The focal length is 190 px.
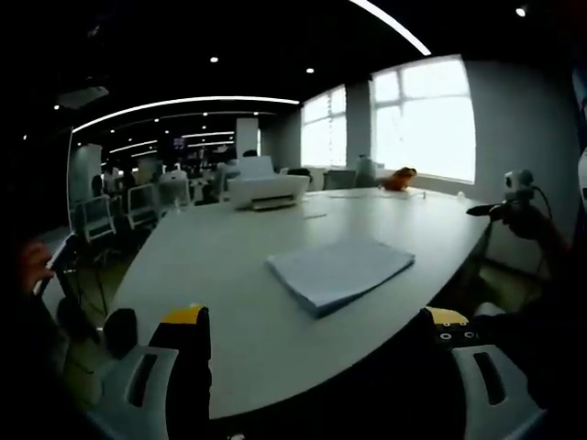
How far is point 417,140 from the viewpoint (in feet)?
7.269

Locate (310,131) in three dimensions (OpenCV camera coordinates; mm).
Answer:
(0, -2159, 4312)

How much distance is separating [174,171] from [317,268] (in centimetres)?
270.0

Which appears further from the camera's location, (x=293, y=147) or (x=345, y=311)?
(x=293, y=147)

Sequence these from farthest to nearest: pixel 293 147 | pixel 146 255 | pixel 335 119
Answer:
pixel 293 147 → pixel 335 119 → pixel 146 255

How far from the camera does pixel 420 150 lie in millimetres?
2222

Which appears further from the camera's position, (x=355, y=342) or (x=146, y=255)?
(x=146, y=255)

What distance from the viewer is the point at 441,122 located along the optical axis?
1826 millimetres

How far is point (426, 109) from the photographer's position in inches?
76.96

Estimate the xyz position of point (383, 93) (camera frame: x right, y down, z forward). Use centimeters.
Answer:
(118.1, -205.2, 246.2)

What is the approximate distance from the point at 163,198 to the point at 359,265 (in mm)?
2539

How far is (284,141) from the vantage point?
5412 millimetres

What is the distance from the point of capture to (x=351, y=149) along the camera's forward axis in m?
3.278

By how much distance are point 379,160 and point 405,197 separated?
1822mm

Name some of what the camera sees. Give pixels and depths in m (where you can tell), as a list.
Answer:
- bright windows (422, 118)
- white tabletop (221, 266): 0.394 m
- white printer (267, 190): 0.973 m

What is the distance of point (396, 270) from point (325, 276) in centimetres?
15.2

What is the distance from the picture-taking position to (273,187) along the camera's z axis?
98.2 cm

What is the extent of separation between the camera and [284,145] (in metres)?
5.455
